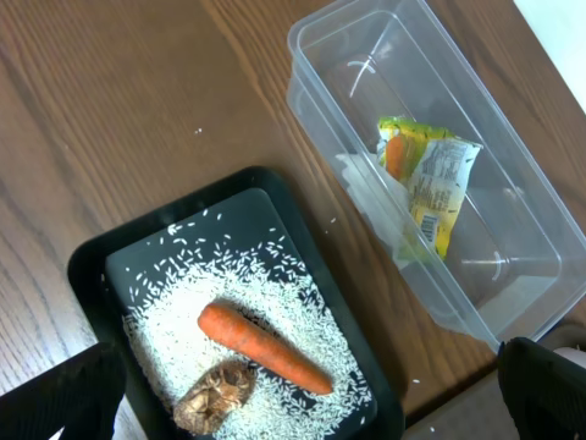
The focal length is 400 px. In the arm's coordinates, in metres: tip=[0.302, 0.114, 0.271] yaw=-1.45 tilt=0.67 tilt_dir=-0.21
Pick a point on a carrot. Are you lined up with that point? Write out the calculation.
Carrot: at (225, 324)
Spot straight below the gripper: (236, 307)
Gap right in the picture ≈ -0.011 m
Gap up in the picture ≈ -0.013 m
Picture right, in the arm's axes = (cos(yaw), sin(yaw)) = (cos(-1.45), sin(-1.45)) = (0.121, -0.993)
Picture up, in the arm's axes = (-sin(yaw), cos(yaw)) = (0.993, 0.121)
Move = gap right × picture right + gap up × picture up = -0.011 × (0.121, -0.993) + (-0.013) × (0.993, 0.121) = (-0.014, 0.009) m
New position = tip + move = (0.302, 0.114) + (-0.014, 0.009) = (0.288, 0.123) m
Distance to move = √((-0.014)² + 0.009²) = 0.017 m
Lined up (within 0.02 m)? 0.017 < 0.02, so yes
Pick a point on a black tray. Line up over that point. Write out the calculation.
Black tray: at (105, 300)
Spot straight below the gripper: (236, 307)
Gap right in the picture ≈ -0.111 m
Gap up in the picture ≈ 0.006 m
Picture right, in the arm's axes = (cos(yaw), sin(yaw)) = (cos(-1.45), sin(-1.45)) = (0.121, -0.993)
Picture up, in the arm's axes = (-sin(yaw), cos(yaw)) = (0.993, 0.121)
Move = gap right × picture right + gap up × picture up = -0.111 × (0.121, -0.993) + 0.006 × (0.993, 0.121) = (-0.007, 0.111) m
New position = tip + move = (0.302, 0.114) + (-0.007, 0.111) = (0.295, 0.225) m
Distance to move = √((-0.007)² + 0.111²) = 0.111 m
Lined up to begin with (within 0.02 m)? 0.111 ≥ 0.02, so no
